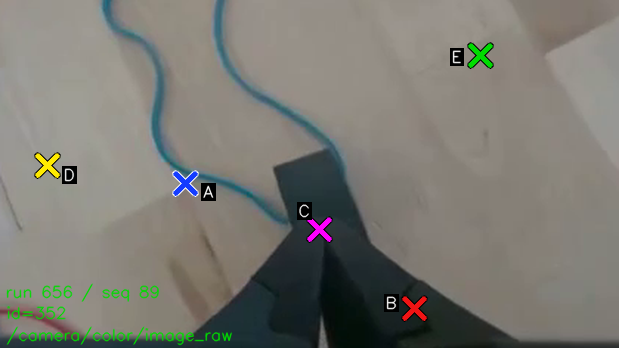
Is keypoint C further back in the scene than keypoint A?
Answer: no
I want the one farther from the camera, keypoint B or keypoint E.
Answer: keypoint E
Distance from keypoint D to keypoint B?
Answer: 16.9cm
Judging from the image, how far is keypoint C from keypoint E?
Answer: 11.6cm
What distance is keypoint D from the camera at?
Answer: 18.5cm
